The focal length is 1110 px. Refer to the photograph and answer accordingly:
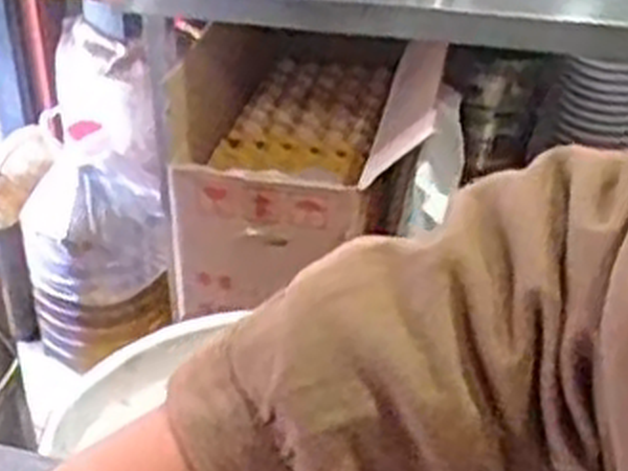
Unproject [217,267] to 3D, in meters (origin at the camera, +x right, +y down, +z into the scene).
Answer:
(-0.164, 0.053, 1.867)

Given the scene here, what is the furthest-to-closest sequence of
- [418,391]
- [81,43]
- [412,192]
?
[81,43], [412,192], [418,391]

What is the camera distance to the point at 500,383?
37.6cm

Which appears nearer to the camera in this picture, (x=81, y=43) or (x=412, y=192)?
(x=412, y=192)

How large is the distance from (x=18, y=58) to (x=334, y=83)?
621mm

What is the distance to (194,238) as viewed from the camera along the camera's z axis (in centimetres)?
184.5

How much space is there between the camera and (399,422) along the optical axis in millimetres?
361

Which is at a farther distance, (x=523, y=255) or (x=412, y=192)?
(x=412, y=192)

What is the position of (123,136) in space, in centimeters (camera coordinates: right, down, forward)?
(-37.0, -19.2, 213.4)

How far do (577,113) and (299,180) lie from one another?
2.684ft

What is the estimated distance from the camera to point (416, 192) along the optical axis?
179.7cm

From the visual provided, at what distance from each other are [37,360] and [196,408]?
182.0cm

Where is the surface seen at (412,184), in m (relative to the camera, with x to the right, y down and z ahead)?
(0.154, -0.081, 1.791)

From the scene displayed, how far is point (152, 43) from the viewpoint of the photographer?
1.729 m

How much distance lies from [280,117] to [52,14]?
465 millimetres

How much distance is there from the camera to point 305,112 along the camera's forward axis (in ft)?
6.915

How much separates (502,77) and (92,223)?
0.810 m

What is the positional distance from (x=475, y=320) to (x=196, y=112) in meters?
1.685

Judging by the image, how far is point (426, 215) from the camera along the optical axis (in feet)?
5.937

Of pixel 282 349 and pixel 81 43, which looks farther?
pixel 81 43

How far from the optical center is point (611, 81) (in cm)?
212.2

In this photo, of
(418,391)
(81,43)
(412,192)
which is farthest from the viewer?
(81,43)

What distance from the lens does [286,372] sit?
36.0 cm
